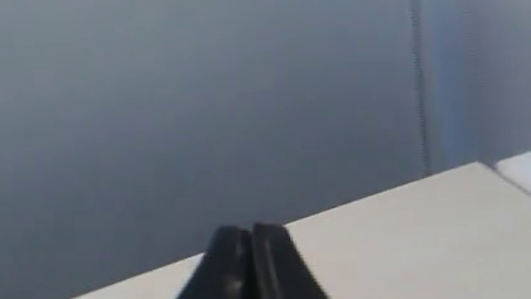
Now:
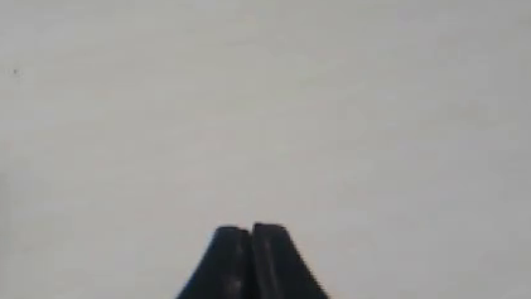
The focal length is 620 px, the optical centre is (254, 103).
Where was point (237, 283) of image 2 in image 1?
on the gripper
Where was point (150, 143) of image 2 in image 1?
out of view
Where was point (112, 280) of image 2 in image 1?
out of view
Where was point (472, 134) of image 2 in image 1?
out of view
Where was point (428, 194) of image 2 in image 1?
out of view
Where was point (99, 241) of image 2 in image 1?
out of view
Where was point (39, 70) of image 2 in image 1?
out of view
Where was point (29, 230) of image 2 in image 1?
out of view
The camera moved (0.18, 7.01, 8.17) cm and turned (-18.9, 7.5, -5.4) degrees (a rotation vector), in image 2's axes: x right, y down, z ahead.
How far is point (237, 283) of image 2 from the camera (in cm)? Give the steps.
Match in image 1: it moves with the camera, so can't triangulate
Estimated depth: about 9.2 cm
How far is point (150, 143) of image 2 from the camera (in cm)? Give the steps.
Match in image 1: out of view, so can't triangulate
Estimated depth: about 41.0 cm
